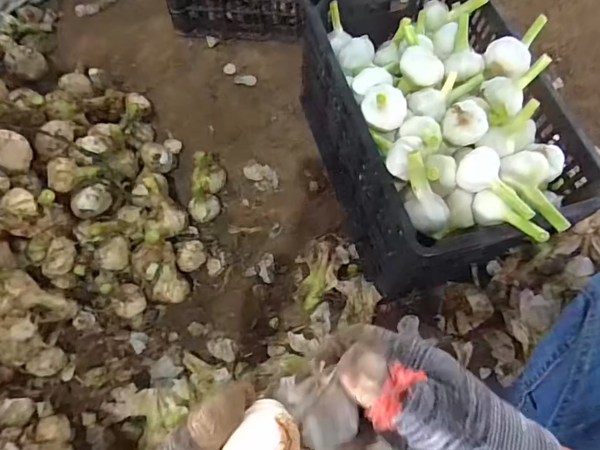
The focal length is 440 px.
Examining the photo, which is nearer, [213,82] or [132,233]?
[132,233]

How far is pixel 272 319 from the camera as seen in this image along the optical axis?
0.70 m

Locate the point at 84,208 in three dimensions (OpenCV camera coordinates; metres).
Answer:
(-0.314, -0.024, 0.665)

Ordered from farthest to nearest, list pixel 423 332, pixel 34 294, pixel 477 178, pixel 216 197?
pixel 216 197 → pixel 423 332 → pixel 34 294 → pixel 477 178

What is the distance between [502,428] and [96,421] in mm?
588

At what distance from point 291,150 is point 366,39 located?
23.7 centimetres

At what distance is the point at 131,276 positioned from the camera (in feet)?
2.27

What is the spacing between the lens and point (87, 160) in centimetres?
67.5

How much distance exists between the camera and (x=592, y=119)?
92.8 cm

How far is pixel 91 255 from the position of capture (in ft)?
2.21

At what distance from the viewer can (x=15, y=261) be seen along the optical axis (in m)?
0.61

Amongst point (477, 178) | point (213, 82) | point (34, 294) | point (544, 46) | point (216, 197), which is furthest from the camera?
point (544, 46)

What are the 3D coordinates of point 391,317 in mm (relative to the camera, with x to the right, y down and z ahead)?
(146, 147, 695)

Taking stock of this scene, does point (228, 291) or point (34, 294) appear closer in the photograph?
point (34, 294)

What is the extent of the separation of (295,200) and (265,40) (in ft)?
1.16

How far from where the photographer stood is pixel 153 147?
75.6 cm

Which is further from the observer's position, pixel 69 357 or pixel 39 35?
pixel 39 35

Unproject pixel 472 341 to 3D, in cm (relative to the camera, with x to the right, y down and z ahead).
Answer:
(27.1, 18.3, 67.9)

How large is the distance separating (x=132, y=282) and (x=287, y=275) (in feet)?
0.78

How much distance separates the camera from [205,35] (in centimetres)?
88.4

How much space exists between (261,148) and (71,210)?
1.080 feet

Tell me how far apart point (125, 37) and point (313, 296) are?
65.7 centimetres

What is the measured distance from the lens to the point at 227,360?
26.05 inches
